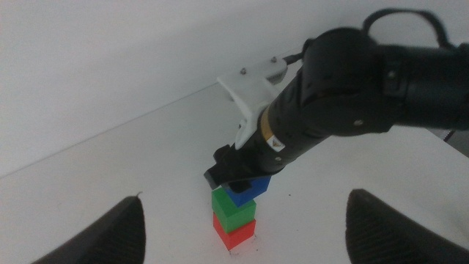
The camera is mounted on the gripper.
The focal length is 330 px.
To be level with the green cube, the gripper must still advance 30.6 centimeters.
